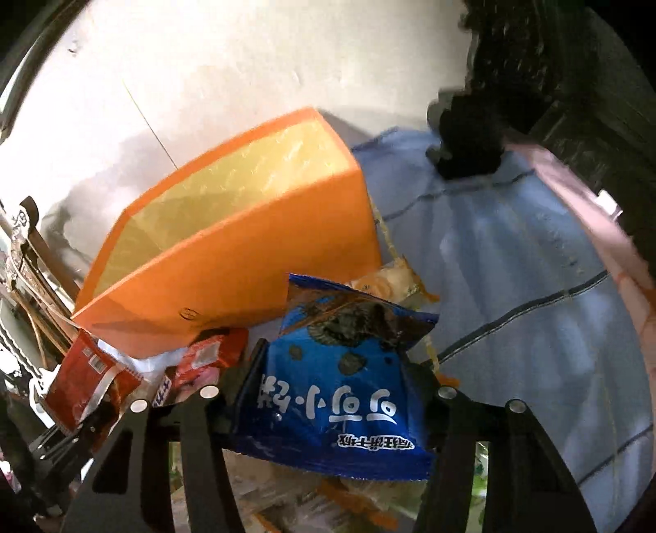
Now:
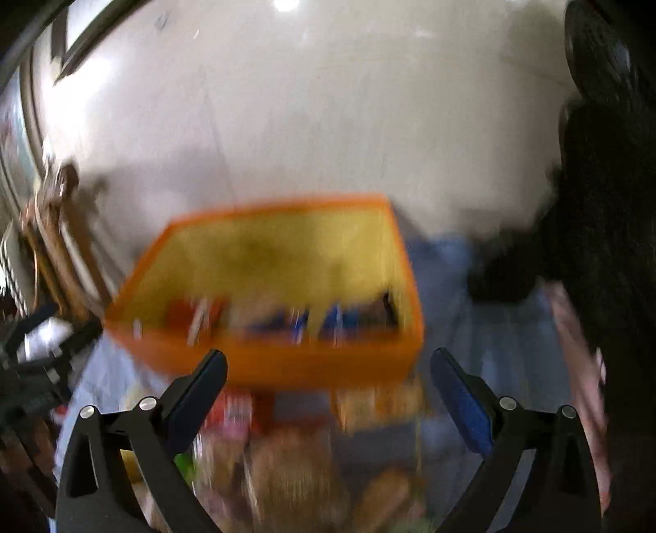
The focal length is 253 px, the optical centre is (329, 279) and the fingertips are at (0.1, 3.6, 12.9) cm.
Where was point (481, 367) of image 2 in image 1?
[473, 235]
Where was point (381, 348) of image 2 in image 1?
[329, 205]
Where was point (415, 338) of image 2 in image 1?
[354, 176]
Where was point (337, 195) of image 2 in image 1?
[267, 120]
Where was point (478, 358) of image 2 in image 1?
[465, 226]
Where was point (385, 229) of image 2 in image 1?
[323, 135]
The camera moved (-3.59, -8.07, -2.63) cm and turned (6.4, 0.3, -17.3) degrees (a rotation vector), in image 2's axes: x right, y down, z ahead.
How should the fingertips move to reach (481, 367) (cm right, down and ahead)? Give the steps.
Match in image 1: (473, 235)
Lens distortion: too large to triangulate
Depth by eye ~ 24.8 cm
Right of the camera ~ 18.2 cm
Down from the camera ~ 10.5 cm
Offset = (right, down, depth) - fingertips = (18.2, 10.5, 24.8) - (0.1, 3.6, 12.9) = (18.1, 6.9, 11.9) cm
Between the fingers? no
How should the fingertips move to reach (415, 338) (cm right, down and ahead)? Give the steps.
Match in image 1: (354, 176)
Lens distortion: small
Corrected for the turn = (354, 176) rotated by (-6.4, -0.3, 17.3) degrees = (376, 219)
Shift in y = 219 - 338 = -119 px
Pixels from centre = 219 - 279 = -60 px
Depth = (focal length * move down - pixels from centre * move ahead) / shift = (253 * (-8.07) - (-60) * (-2.63)) / (-119) = (-2041.71 - 157.8) / (-119) = -2199.51 / (-119) = 18.5 cm
Right of the camera ~ 6.7 cm
Down from the camera ~ 4.6 cm
Offset = (right, down, depth) - fingertips = (6.7, 4.6, 18.5) - (0.1, 3.6, 12.9) = (6.6, 1.0, 5.6) cm
Between the fingers? no
